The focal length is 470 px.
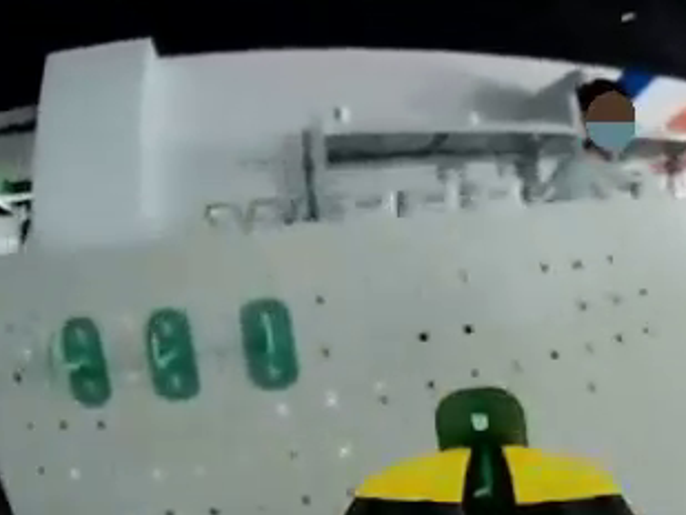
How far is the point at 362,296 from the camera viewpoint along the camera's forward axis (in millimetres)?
240

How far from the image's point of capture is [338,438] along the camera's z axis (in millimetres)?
233

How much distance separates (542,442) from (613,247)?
132 mm

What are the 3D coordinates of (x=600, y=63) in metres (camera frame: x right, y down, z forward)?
(1.882, -1.492, 2.960)

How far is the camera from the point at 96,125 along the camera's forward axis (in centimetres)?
234.1

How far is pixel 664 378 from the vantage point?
0.26 meters

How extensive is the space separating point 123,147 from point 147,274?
248.1cm

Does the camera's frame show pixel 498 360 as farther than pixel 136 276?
Yes

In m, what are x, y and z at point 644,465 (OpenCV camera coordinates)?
(0.196, 0.150, 0.254)

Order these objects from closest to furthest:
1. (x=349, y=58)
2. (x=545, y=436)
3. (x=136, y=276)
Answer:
(x=136, y=276)
(x=545, y=436)
(x=349, y=58)

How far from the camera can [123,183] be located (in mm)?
2343

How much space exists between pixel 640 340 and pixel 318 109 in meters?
2.64

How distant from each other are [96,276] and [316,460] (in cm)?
14.6

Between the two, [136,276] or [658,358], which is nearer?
[136,276]

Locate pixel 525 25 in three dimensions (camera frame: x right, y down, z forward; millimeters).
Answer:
(1081, -1478, 2559)

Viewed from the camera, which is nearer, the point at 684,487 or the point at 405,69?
the point at 684,487

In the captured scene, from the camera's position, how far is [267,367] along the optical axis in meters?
0.23

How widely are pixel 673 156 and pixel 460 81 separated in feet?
5.85

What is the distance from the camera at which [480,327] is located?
0.25 meters

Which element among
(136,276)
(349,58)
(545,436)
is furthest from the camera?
(349,58)

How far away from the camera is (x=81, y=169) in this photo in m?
2.31

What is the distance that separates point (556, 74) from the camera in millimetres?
2883

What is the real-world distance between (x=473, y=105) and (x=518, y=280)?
282.4 cm
